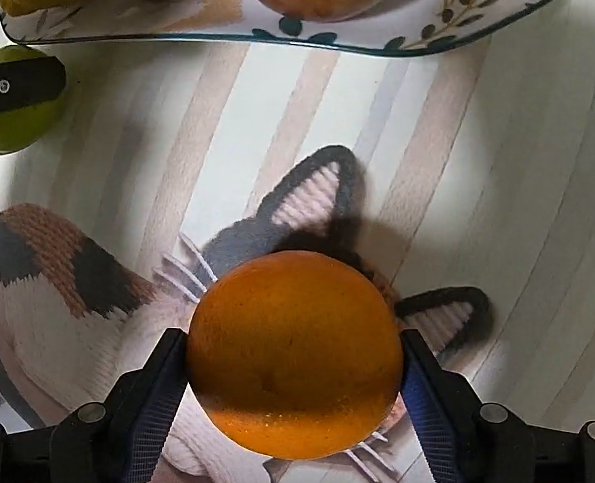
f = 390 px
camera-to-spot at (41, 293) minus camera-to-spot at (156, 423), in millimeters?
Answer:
96 millimeters.
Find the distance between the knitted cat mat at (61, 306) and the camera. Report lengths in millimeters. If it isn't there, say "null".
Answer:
172 millimeters.
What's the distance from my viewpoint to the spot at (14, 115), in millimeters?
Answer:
124 millimeters.
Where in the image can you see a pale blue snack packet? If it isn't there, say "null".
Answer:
null
